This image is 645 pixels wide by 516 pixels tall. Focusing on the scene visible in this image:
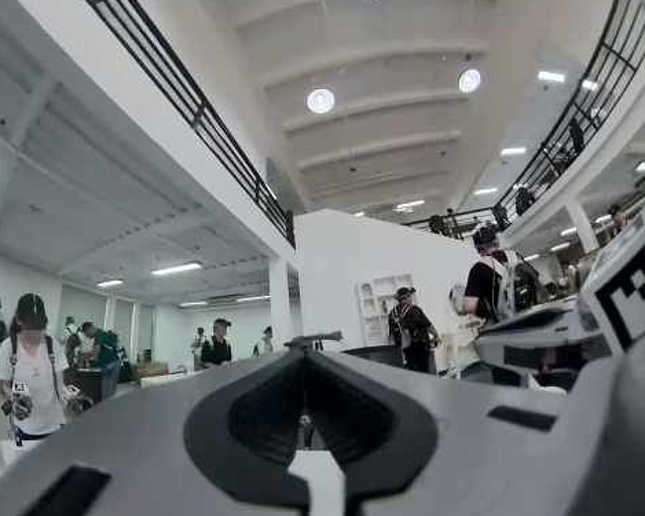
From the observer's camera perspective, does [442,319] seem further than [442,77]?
No

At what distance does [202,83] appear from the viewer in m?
2.153

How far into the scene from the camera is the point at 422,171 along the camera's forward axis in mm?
7920

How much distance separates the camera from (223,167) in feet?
6.837

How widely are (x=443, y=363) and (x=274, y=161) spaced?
18.745ft

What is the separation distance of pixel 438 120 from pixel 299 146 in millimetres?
4793

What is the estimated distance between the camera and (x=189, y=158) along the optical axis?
147.4 centimetres

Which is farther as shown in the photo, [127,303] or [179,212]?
[127,303]

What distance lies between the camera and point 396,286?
12.572 ft

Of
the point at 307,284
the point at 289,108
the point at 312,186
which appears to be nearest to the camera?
the point at 307,284

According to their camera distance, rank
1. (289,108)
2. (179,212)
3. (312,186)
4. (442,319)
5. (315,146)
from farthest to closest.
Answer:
(312,186), (315,146), (289,108), (442,319), (179,212)

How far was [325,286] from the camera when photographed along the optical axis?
420.7cm

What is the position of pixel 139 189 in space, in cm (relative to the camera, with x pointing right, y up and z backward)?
(-202.6, 75.4, -174.5)

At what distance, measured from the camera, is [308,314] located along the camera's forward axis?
161.94 inches

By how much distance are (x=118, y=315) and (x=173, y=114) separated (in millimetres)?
7010

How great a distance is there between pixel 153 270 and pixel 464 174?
34.420 ft

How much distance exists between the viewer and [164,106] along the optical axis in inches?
46.12

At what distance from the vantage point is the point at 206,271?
4519 millimetres

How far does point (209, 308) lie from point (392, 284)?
20.076ft

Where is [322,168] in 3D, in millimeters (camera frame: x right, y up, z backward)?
(32, 3249, -7164)

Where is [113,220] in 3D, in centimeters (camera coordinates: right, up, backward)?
(-294.2, 49.6, -209.3)

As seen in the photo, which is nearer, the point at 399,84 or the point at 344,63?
the point at 344,63

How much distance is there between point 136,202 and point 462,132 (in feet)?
30.880
